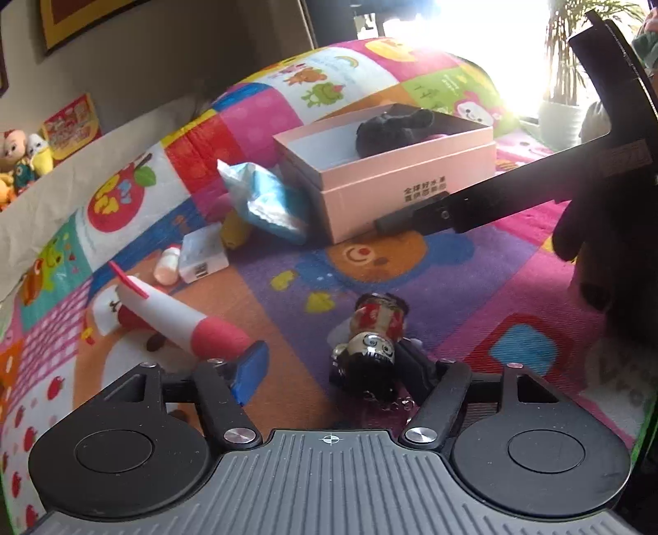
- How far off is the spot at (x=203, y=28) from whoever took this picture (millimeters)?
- Around 870mm
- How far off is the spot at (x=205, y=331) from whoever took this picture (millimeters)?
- Around 177mm
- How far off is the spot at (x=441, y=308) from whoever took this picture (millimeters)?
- Around 190mm
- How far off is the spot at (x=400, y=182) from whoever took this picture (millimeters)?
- Around 257mm
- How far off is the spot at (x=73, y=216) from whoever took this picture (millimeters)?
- Around 390mm
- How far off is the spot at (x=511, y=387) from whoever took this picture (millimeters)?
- Around 75mm
